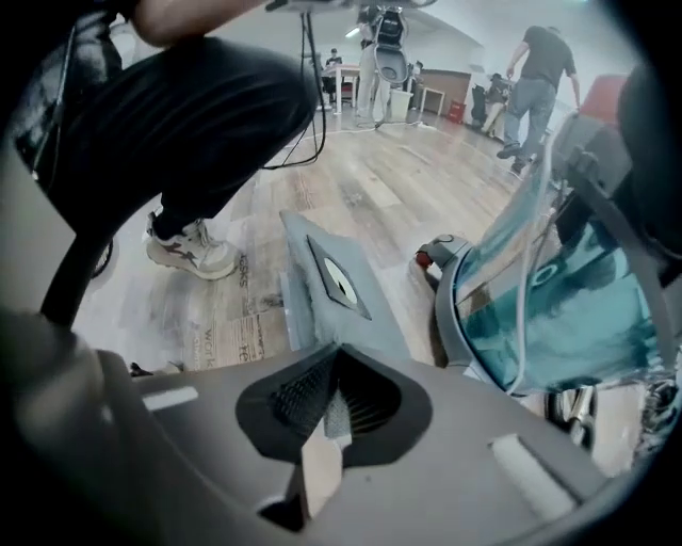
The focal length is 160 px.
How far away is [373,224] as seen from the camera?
1.488 feet

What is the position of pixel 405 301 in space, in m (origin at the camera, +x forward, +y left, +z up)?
(0.328, -0.136, -0.071)

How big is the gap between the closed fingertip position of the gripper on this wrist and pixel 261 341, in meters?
0.254

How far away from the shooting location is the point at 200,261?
32.7cm

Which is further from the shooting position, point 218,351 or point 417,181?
point 417,181

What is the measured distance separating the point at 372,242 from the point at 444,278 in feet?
0.666

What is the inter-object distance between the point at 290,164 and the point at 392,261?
70.6 cm

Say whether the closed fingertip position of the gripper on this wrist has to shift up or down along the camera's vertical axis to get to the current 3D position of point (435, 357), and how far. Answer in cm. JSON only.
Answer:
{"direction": "down", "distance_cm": 12.0}

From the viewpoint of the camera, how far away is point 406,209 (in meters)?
0.493

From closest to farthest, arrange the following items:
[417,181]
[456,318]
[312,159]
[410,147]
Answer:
[456,318] → [417,181] → [312,159] → [410,147]

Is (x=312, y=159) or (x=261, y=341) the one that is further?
(x=312, y=159)

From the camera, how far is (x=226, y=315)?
0.314m

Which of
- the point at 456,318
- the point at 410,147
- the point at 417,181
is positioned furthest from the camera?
the point at 410,147

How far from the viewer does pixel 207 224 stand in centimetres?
48.1

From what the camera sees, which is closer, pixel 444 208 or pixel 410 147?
pixel 444 208

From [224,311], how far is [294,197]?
16.71 inches

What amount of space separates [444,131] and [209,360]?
2710 mm

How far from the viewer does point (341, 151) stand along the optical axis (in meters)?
0.790

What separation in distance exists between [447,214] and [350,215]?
34.2cm

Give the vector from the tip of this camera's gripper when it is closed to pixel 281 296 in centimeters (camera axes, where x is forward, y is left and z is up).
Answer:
(23.2, 12.4, -1.0)

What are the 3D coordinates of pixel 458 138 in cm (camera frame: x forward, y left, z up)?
(132.0, -136.4, 151.7)

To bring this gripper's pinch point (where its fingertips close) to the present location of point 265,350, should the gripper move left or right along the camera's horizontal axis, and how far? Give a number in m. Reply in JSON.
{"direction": "left", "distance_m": 0.141}

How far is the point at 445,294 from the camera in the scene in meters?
0.246

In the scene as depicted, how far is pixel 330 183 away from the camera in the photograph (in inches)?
22.87

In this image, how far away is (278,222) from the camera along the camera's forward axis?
0.466 metres

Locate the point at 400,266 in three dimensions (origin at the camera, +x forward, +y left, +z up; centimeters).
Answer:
(37.6, -14.1, 0.5)

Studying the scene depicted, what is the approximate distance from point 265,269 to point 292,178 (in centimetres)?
45.1
